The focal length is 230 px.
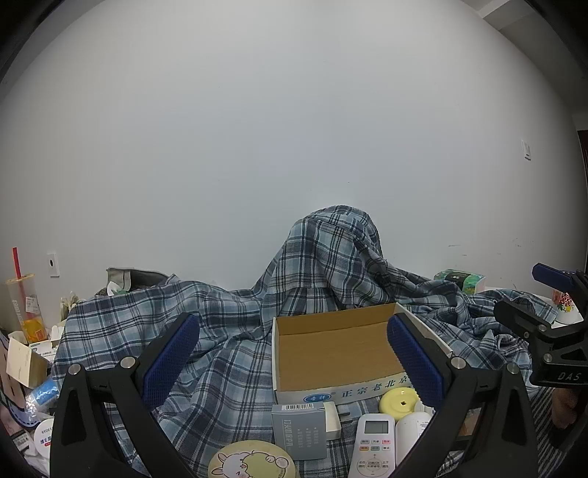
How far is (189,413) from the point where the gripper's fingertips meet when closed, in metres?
0.177

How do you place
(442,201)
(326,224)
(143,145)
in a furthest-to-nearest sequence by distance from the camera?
(442,201), (143,145), (326,224)

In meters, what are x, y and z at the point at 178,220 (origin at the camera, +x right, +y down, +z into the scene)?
(-0.285, -0.068, 0.503)

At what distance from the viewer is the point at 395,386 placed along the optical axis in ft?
0.740

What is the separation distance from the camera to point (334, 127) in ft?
1.662

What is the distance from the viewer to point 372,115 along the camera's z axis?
50.8 cm

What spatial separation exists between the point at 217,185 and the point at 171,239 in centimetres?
17.7

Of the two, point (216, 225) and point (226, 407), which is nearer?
point (226, 407)

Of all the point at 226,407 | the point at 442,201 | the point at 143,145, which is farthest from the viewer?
the point at 442,201

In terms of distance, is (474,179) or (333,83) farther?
(474,179)

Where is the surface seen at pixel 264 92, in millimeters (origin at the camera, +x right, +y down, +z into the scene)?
(-76, -396, 474)

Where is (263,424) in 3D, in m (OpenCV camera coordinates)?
(-0.035, 0.203, 0.202)

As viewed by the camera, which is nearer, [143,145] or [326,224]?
[326,224]

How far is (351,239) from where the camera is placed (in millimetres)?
400

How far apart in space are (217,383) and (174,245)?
0.382 metres

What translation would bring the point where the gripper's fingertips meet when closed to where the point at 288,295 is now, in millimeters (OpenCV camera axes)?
(-9, 48, 261)

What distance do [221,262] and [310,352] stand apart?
30.8cm

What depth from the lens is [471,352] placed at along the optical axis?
0.786ft

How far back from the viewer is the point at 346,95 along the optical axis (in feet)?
1.615

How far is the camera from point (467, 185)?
0.565 metres

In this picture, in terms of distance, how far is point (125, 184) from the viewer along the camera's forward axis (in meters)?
0.469

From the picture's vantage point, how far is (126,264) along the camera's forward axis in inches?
19.64

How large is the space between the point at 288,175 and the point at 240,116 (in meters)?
0.198

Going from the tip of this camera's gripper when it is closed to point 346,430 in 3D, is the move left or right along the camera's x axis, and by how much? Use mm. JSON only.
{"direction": "right", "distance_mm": 58}

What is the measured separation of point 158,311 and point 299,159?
17.70 inches

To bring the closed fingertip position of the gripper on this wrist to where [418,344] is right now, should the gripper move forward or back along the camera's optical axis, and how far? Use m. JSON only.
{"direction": "back", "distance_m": 0.056}

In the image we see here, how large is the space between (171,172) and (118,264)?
0.987 ft
